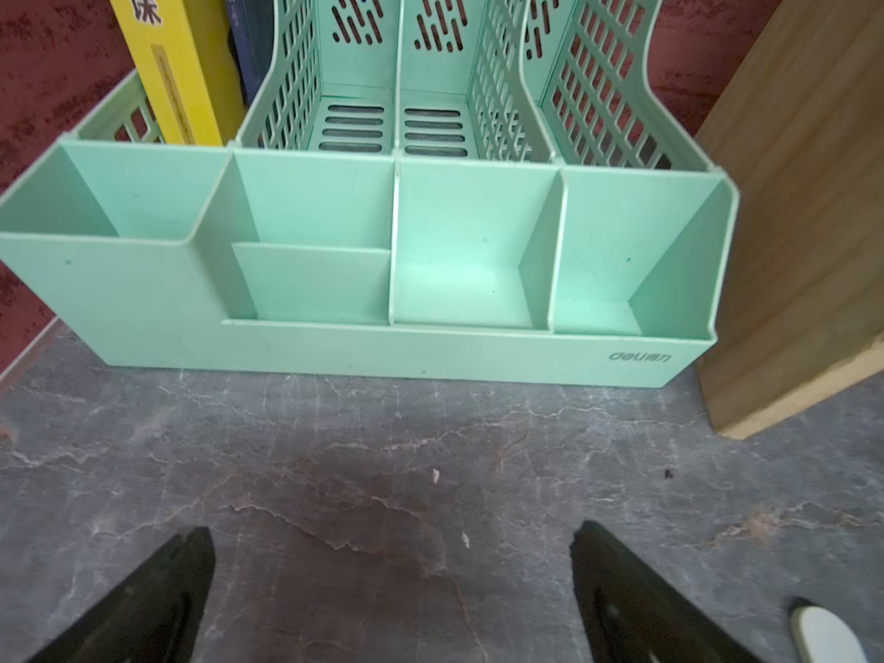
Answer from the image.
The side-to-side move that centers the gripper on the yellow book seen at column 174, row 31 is 11.8 cm left.
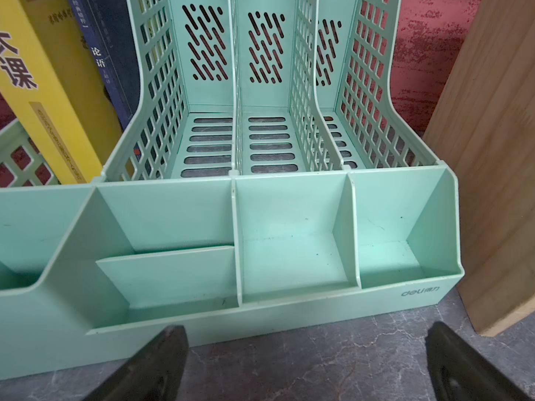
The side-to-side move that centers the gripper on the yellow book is 17.3 cm left.
